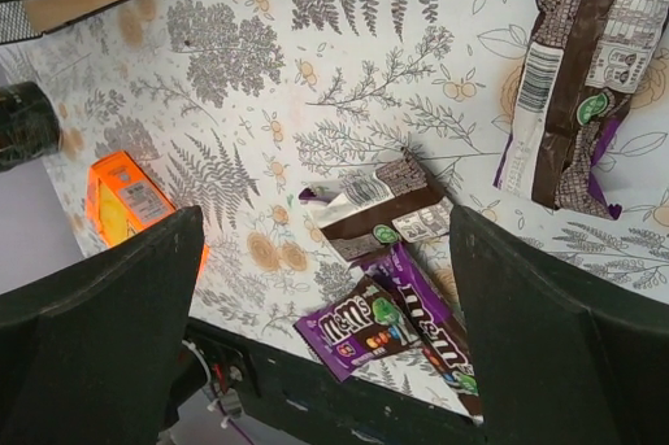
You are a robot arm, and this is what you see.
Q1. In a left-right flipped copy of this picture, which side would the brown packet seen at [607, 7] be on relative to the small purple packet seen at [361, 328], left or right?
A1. Left

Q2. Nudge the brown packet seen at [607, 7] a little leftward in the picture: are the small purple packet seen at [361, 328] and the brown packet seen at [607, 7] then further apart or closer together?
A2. Closer together

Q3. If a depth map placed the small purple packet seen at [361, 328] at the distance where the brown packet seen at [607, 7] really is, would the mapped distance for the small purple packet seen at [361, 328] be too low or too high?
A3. Too low

